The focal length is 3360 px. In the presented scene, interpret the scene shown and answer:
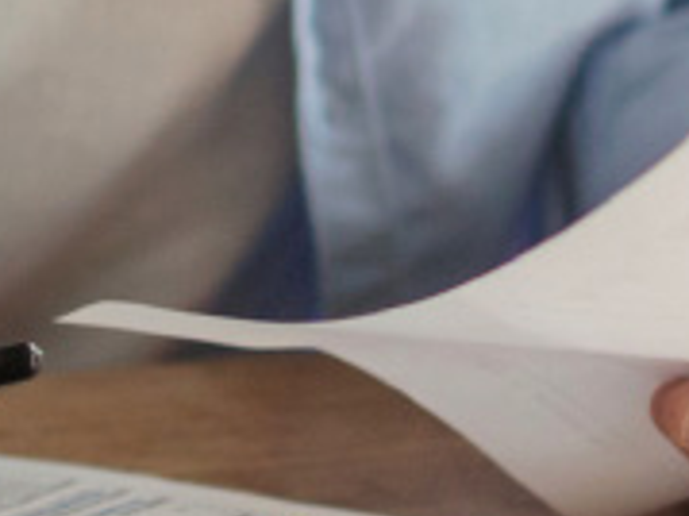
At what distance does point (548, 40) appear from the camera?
119 centimetres

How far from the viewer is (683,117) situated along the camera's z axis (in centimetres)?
112

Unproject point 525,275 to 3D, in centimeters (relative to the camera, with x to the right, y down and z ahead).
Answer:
(4, 0, 72)

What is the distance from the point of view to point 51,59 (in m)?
1.13

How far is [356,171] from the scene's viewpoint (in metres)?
1.17

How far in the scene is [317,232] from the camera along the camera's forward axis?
1.17m

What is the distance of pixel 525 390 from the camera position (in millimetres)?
769

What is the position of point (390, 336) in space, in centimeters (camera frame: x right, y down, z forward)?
(1, 2, 73)

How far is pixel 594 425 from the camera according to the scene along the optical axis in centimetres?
80

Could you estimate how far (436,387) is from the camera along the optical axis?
75cm

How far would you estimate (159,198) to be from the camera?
1.18 meters

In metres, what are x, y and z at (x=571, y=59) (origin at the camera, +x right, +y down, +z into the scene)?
(0.07, -0.07, 1.20)
